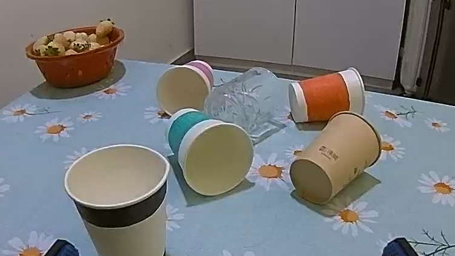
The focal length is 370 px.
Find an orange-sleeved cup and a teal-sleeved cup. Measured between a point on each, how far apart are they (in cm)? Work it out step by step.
Orange-sleeved cup: pixel (318, 97), depth ≈ 47.7 cm
Teal-sleeved cup: pixel (214, 150), depth ≈ 35.8 cm
Difference in the image plane ≈ 14.7 cm
Depth difference = 47.7 - 35.8 = 11.9 cm
Distance = √(difference in the image plane² + depth difference²) = √(14.7² + 11.9²) = 18.9 cm
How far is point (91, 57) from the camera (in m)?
0.583
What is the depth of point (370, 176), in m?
0.402
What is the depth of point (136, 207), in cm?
23.6
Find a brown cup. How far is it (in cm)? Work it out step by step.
Pixel: (346, 147)
Edge pixels: (316, 136), (352, 180)
Apparent span = √((352 - 316)² + (180 - 136)²) = 57 px
Physical span ≈ 5.6 cm
Depth = focal length × physical span / apparent span = 370 × 5.6 / 57 = 36.4 cm
